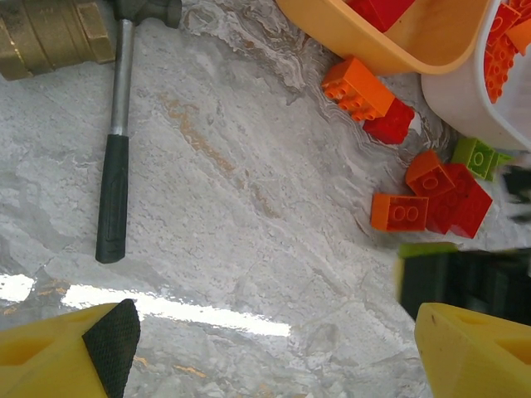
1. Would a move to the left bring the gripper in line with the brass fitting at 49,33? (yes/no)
yes
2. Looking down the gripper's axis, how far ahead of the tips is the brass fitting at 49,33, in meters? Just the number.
0.112
